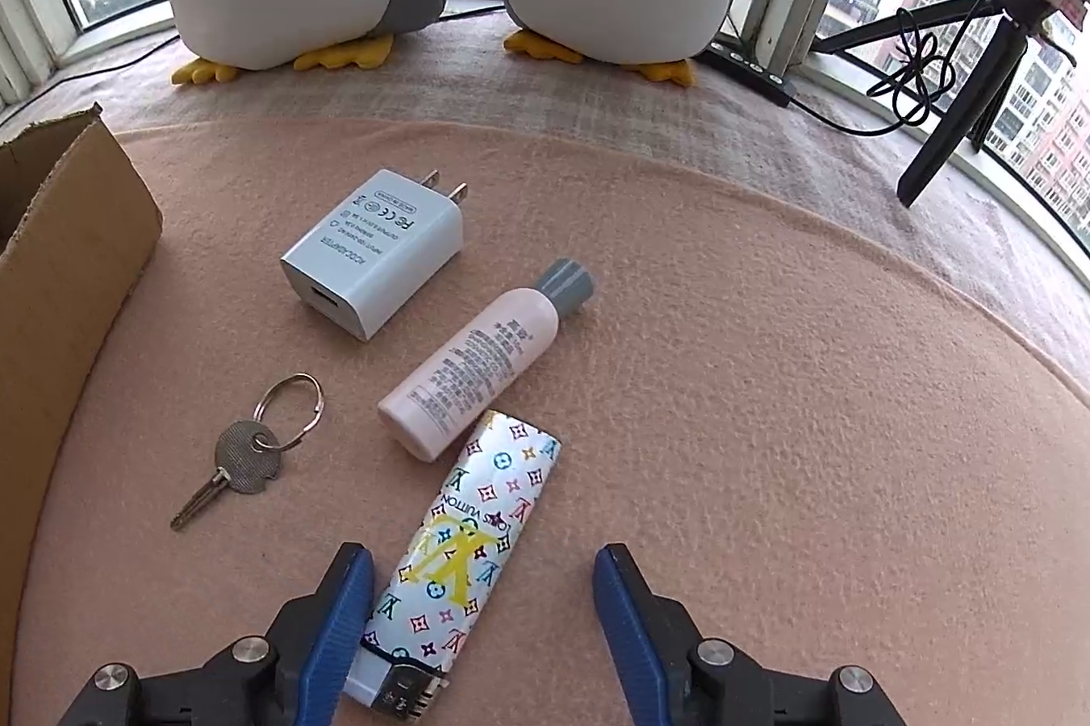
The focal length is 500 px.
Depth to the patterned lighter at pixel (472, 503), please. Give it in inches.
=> 4.6 inches
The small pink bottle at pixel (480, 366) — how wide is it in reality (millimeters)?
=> 19 millimeters
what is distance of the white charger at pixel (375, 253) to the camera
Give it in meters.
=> 0.132 meters
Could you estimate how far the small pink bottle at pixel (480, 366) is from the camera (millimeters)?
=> 123 millimeters
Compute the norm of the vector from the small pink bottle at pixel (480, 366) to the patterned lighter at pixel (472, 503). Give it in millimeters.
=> 34 millimeters
